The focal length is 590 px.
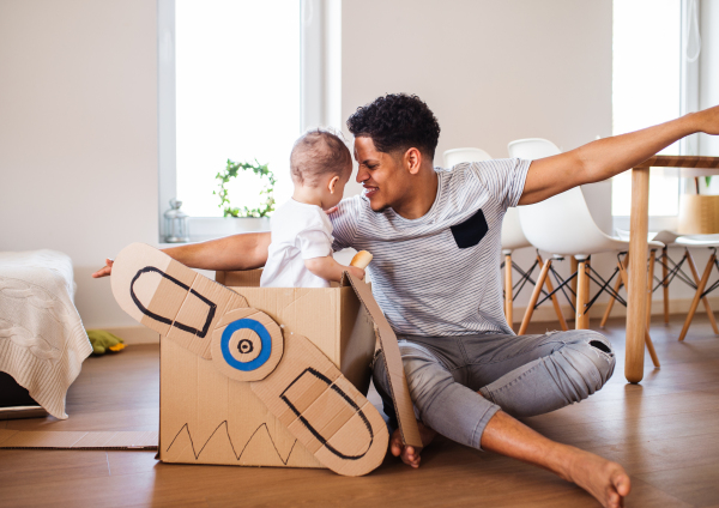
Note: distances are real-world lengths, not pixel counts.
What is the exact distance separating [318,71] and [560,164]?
218cm

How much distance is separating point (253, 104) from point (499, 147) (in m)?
1.41

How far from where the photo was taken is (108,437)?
1.37 metres

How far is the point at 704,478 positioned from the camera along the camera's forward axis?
44.2 inches

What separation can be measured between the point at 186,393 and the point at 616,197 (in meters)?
3.49

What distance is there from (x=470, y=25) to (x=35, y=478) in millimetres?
3068

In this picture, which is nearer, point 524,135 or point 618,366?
point 618,366

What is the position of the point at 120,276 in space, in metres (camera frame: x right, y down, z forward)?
(-0.47, 0.04, 1.16)

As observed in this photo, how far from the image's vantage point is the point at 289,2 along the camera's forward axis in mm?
3293

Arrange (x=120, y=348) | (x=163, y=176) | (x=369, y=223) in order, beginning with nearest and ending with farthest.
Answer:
(x=369, y=223) → (x=120, y=348) → (x=163, y=176)

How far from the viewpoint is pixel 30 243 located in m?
2.64

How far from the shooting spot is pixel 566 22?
3531mm

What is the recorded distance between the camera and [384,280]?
150 cm

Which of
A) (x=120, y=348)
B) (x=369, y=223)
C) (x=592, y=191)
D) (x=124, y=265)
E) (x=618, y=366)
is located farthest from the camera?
(x=592, y=191)

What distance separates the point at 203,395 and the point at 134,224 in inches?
71.4

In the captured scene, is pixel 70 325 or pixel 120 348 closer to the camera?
pixel 70 325

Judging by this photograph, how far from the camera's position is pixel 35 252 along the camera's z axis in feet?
7.47

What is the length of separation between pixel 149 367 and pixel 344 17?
2007 mm

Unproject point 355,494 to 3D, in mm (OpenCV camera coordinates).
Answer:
(-7, 427, 1055)

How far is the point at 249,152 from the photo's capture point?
3.22 metres

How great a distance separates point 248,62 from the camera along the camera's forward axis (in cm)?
322

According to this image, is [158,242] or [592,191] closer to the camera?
[158,242]

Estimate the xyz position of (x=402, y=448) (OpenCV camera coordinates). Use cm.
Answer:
(9, 40, 121)
